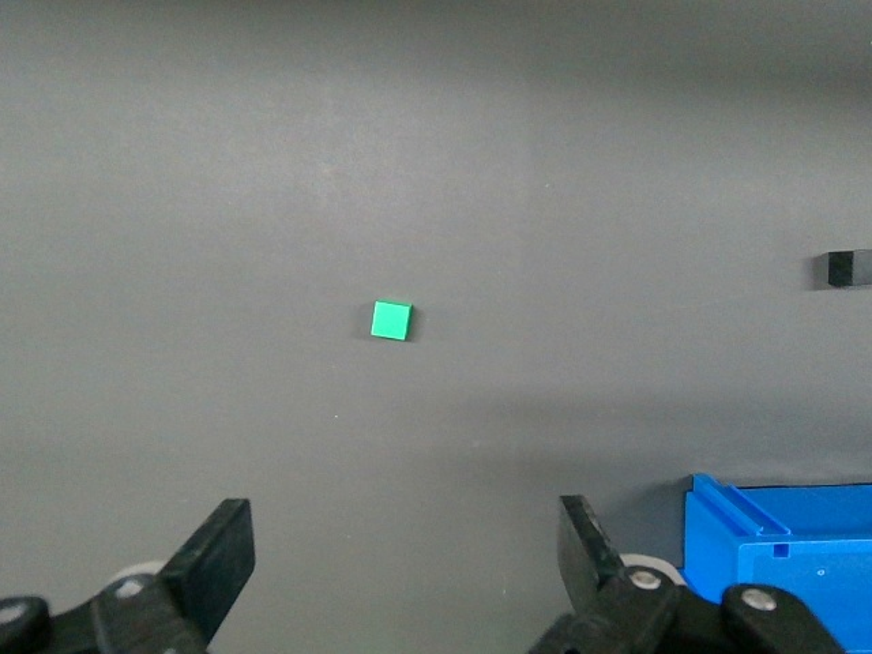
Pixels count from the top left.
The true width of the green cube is 3.7 cm.
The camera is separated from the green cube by 54.7 cm.
